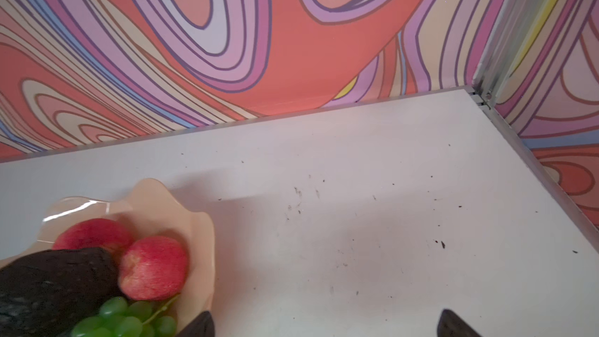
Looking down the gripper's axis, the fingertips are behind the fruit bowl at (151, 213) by 16.5 centimetres.
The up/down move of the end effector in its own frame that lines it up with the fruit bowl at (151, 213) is 5.5 centimetres down.
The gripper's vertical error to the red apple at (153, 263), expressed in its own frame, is 6.5 centimetres down.
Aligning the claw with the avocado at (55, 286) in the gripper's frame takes 20.0 centimetres to the left and 5.4 centimetres down.
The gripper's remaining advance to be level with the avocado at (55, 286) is 6.8 centimetres.
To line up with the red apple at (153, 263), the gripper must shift left.
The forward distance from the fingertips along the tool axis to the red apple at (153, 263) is 10.2 centimetres.
